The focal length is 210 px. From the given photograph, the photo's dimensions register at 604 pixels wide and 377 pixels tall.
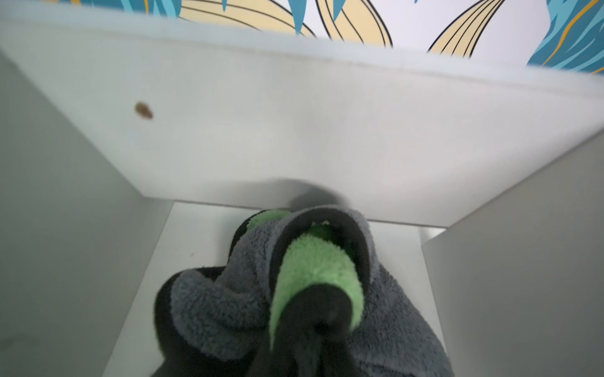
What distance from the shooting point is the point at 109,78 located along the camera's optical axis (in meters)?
0.063

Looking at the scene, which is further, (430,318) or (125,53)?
(430,318)

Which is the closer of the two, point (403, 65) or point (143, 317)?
point (403, 65)

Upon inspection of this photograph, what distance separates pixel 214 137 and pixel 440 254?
145mm

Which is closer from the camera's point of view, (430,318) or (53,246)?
(53,246)

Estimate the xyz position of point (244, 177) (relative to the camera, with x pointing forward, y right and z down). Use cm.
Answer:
(9.9, -2.7, -0.5)

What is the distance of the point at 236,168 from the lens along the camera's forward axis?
0.094 m

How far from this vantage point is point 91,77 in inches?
2.46

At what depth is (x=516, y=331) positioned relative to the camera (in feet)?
0.296

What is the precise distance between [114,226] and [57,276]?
0.027m

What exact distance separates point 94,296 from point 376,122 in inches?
5.26

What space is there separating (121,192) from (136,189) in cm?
1.0

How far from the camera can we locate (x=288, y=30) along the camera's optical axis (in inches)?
9.82

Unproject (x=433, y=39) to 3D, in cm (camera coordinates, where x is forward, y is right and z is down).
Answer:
(25.1, 15.7, -16.6)

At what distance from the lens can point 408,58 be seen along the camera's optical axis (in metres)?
0.056

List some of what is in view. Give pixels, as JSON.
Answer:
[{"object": "bunched cloth", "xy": [225, 293]}]

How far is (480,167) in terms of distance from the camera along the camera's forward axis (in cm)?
8.3

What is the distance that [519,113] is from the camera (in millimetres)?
62
